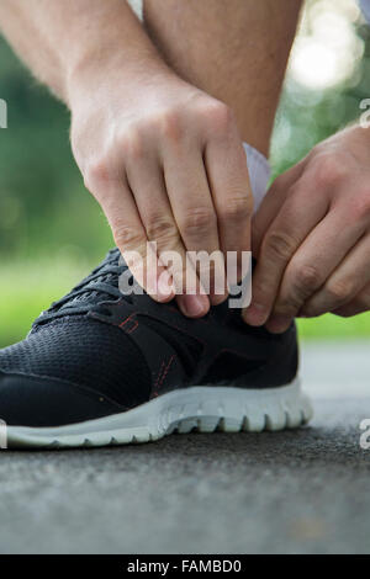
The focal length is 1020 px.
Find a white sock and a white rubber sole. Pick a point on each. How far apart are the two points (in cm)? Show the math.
White sock: pixel (257, 173), depth ≈ 82.5 cm
White rubber sole: pixel (180, 418), depth ≈ 79.8 cm
Gap in the image plane ≈ 20.6 cm
Depth gap = 82.5 − 79.8 = 2.7 cm
Total distance = √(gap in the image plane² + depth gap²) = √(20.6² + 2.7²) = 20.8 cm
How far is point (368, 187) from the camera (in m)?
0.761
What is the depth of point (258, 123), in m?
0.830
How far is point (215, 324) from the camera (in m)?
0.820
